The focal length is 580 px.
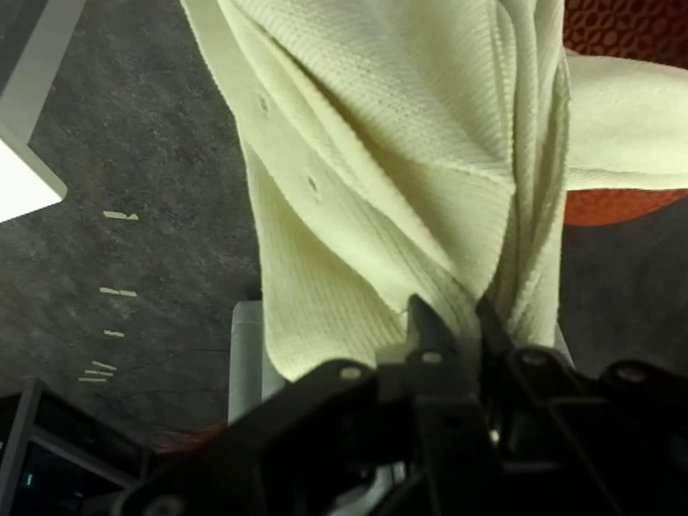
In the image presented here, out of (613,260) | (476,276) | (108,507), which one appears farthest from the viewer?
(108,507)

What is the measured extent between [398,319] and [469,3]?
0.095m

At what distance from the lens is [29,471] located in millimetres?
2684

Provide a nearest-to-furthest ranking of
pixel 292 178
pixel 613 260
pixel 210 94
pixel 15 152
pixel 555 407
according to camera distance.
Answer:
pixel 555 407 → pixel 292 178 → pixel 15 152 → pixel 210 94 → pixel 613 260

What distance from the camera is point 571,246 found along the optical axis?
2.129 m

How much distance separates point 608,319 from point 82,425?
2510 mm

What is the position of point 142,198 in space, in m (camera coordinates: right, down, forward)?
(-0.607, -0.179, 1.744)

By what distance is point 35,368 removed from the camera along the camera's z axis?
2454 mm

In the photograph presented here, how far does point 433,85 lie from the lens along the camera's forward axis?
170mm

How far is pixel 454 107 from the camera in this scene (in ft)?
0.553

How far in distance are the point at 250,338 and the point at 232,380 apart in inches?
6.19

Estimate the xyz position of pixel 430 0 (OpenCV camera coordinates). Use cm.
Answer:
(2.6, -7.9, 17.8)

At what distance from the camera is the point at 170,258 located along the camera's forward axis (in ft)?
6.433

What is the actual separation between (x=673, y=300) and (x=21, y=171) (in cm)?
252.9

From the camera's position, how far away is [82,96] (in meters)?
1.467

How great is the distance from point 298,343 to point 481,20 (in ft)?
0.372

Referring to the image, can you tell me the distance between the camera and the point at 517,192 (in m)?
0.167

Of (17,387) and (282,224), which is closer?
(282,224)

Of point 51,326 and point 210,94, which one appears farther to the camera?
point 51,326

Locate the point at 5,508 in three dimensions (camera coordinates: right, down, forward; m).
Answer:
(-1.345, 0.995, 2.295)

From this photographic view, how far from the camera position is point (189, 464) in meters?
0.095

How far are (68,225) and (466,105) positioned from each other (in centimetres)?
187.1

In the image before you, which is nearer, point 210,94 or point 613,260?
point 210,94
